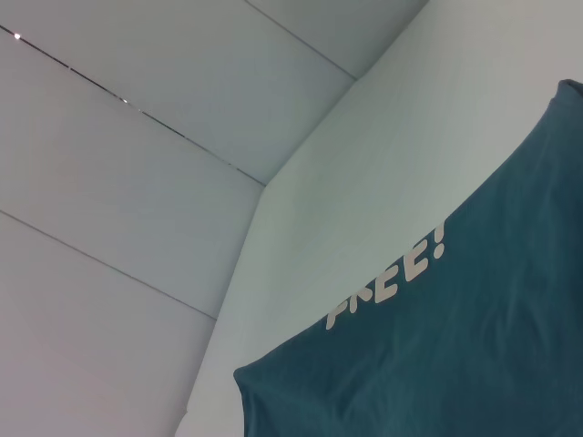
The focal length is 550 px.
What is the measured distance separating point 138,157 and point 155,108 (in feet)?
0.373

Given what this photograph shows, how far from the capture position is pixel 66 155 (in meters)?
1.125

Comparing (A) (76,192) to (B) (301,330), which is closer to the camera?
(B) (301,330)

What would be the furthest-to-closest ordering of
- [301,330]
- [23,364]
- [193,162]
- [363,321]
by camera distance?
[193,162]
[23,364]
[301,330]
[363,321]

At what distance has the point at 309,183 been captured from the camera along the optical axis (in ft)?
3.297

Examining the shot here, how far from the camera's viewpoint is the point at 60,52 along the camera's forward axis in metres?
1.135

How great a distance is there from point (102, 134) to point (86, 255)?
276 millimetres

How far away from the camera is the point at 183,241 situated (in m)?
1.172

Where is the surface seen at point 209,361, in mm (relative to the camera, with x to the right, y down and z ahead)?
(-154, 250, 981)

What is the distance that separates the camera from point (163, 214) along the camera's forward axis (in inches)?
46.37

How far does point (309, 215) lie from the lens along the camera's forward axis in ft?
2.956

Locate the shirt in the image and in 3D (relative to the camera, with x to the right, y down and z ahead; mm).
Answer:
(437, 365), at (104, 106, 408)

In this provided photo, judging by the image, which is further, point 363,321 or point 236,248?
point 236,248

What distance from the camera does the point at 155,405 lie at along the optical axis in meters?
0.983

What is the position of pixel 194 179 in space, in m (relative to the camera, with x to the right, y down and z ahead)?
(-0.232, -0.094, 1.249)

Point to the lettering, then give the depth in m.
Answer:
(383,293), 0.542 m

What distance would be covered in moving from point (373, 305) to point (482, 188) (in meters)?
0.154

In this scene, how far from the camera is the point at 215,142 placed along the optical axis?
49.37 inches

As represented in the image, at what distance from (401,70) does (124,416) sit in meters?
0.736
